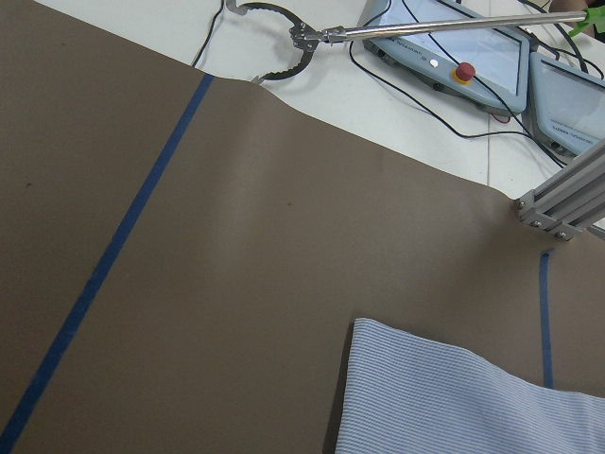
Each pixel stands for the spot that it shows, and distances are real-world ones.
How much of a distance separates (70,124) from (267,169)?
0.573 ft

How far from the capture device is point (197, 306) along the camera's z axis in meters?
0.336

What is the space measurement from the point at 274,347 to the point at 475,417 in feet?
0.565

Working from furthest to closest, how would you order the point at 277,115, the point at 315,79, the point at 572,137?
the point at 572,137 → the point at 315,79 → the point at 277,115

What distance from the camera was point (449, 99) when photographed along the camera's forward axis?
72.0 centimetres

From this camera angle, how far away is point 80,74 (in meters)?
0.404

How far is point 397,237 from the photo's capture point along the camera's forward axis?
1.393 feet

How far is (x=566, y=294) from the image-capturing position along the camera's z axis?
45.5 centimetres

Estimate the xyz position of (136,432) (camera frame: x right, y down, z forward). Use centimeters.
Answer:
(-10.8, 13.2, 28.6)

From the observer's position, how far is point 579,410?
384 mm

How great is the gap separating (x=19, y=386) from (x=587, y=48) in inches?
45.54

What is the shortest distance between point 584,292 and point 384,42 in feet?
1.512

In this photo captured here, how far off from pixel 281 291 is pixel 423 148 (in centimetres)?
38.5

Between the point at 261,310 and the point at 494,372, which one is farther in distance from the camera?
the point at 494,372

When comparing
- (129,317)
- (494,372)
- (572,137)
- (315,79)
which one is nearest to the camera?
(129,317)

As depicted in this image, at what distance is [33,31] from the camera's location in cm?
41.1

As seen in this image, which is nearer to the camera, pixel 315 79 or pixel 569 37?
pixel 315 79

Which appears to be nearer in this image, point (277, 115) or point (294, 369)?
point (294, 369)

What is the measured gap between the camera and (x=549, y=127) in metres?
0.720

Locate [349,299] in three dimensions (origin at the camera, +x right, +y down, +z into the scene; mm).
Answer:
(40, 60, 378)

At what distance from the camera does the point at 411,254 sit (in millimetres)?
420

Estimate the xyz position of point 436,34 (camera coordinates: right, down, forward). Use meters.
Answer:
(0.225, -0.330, 0.743)

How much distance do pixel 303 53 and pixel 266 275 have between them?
1.281ft
